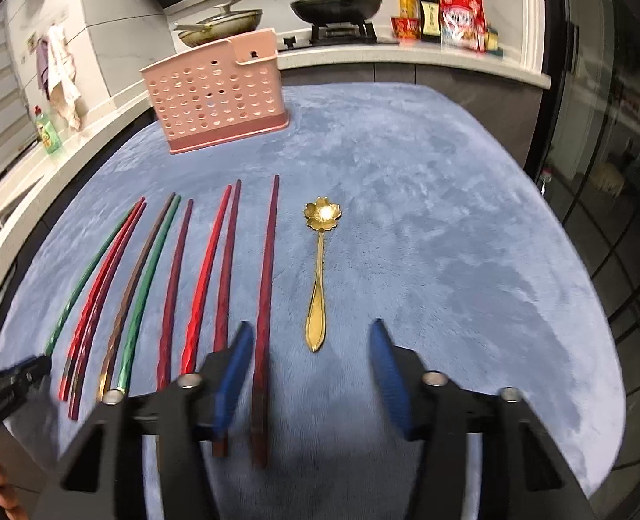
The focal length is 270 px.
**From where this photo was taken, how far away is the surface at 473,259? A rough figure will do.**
About 174 mm

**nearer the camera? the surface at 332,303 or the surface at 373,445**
The surface at 373,445

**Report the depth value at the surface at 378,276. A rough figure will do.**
About 174 mm

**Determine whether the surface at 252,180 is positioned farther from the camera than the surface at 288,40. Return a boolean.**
False

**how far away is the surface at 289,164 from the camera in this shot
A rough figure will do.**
About 271 mm

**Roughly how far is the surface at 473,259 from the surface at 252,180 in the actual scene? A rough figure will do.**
About 213 mm

